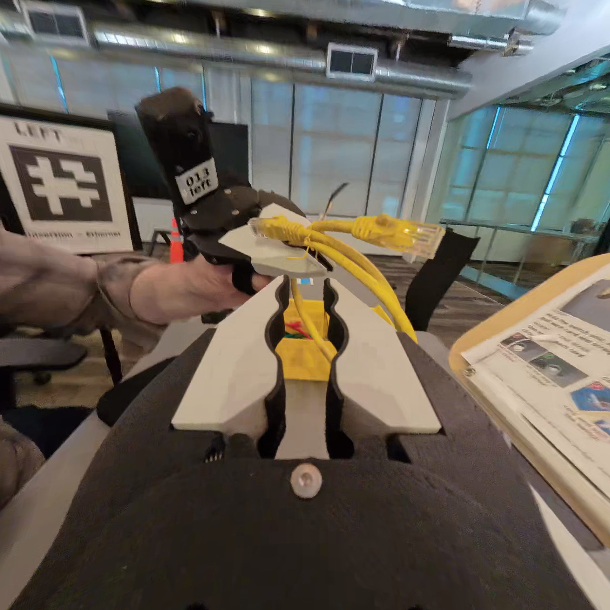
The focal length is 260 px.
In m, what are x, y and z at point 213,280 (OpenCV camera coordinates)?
(-0.090, -0.024, 0.251)

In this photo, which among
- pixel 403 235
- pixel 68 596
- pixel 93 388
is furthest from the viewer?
pixel 93 388

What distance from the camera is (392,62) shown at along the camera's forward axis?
3603 millimetres

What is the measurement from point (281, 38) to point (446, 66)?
2.596m

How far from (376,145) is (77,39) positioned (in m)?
4.495

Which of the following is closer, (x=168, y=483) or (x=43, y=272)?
(x=168, y=483)

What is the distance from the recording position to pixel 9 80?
3.697 metres

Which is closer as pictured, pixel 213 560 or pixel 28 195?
pixel 213 560

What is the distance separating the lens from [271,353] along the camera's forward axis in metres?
0.084

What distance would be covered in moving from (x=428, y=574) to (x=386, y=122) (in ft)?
19.055

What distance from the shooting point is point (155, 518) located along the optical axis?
0.146 feet

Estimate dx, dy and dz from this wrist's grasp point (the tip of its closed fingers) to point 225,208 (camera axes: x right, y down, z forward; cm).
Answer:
(-7.2, -7.2, 7.8)

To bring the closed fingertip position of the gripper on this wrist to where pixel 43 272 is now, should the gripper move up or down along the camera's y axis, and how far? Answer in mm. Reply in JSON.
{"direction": "up", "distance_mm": 26}

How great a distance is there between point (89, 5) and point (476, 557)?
597.8 centimetres

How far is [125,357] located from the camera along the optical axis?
166.1 centimetres

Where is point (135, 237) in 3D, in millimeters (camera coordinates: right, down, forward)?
(-478, -191, 721)

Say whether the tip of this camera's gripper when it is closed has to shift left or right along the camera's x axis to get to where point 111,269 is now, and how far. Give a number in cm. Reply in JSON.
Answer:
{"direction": "left", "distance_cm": 28.1}

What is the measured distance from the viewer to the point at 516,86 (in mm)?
3029

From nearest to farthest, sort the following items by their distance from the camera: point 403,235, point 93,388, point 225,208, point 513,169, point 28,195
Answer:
point 403,235 < point 225,208 < point 28,195 < point 93,388 < point 513,169

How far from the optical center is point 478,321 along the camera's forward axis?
2.702 meters

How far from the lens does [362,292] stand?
1286 mm

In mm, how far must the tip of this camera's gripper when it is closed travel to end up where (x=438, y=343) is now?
693

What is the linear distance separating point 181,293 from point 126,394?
26.3 centimetres

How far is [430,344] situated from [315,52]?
14.961ft

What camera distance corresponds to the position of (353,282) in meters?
1.436

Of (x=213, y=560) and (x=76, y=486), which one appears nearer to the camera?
(x=213, y=560)

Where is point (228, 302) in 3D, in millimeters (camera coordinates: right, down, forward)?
(-85, -3, 285)
